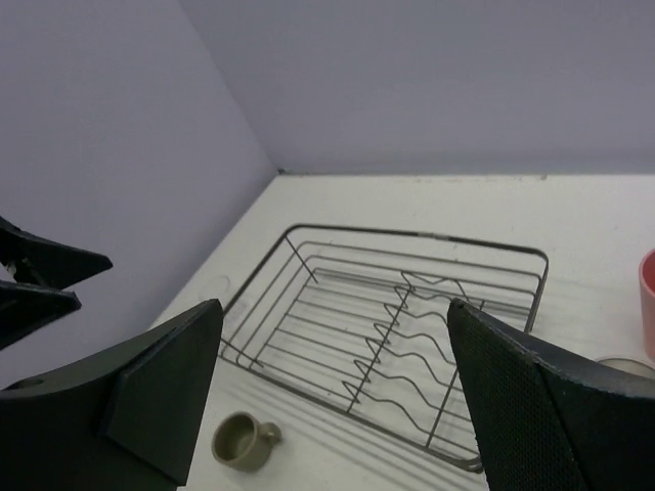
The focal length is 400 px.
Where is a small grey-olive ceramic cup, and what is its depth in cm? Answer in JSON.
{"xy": [244, 442], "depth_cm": 54.3}
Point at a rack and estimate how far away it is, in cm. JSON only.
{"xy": [335, 319], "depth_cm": 64.1}
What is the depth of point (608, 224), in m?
0.555
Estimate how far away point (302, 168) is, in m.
1.046
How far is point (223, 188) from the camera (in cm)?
96.8
